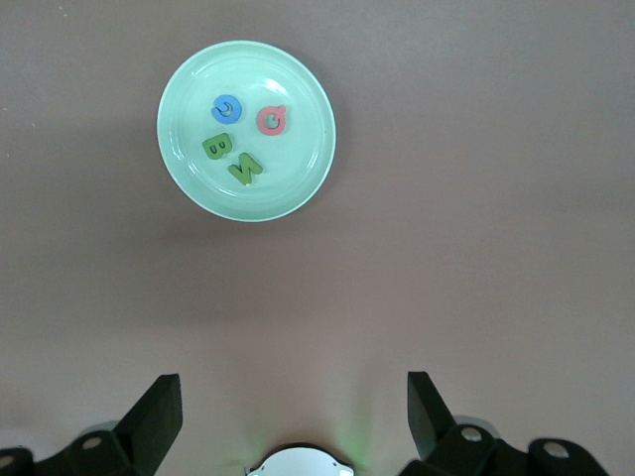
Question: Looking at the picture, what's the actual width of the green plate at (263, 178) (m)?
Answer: approximately 0.196 m

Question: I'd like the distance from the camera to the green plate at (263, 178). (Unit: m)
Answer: approximately 0.470 m

